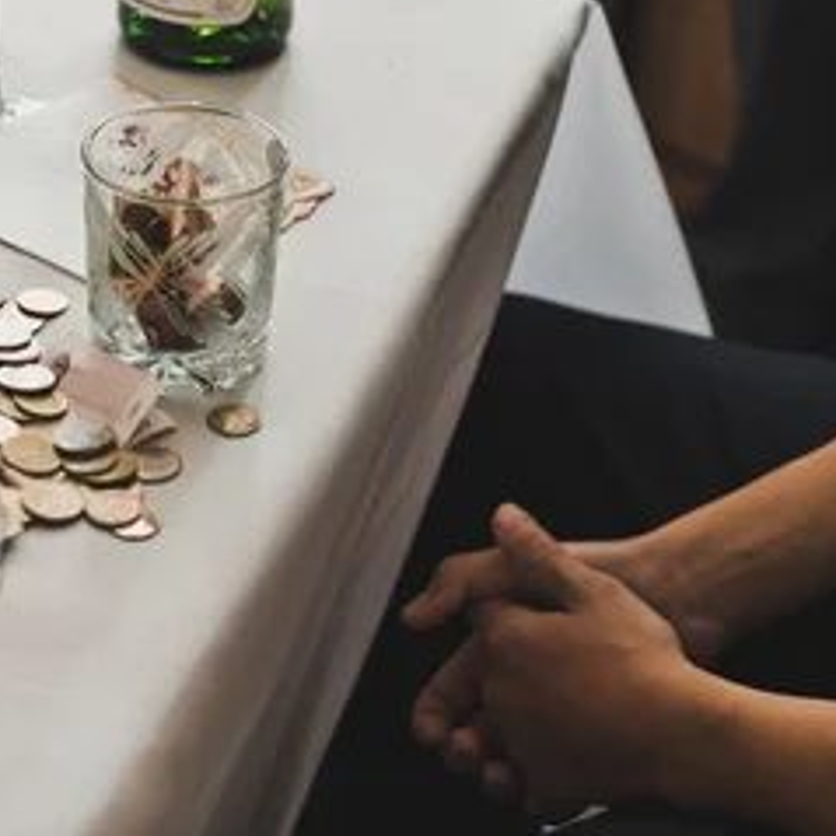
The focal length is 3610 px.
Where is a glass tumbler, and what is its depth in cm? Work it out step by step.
Position in the image: (183, 239)
Edges: (180, 106), (190, 390)
Apparent span = √((190 − 180)² + (390 − 106)²) = 284 px
Physical span ≈ 10.5 cm
Distance from the camera = focal length × physical span ÷ apparent span = 3610 × 10.5 ÷ 284 = 133.5 cm
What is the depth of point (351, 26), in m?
1.621
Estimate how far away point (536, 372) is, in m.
1.647
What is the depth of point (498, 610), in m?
1.462
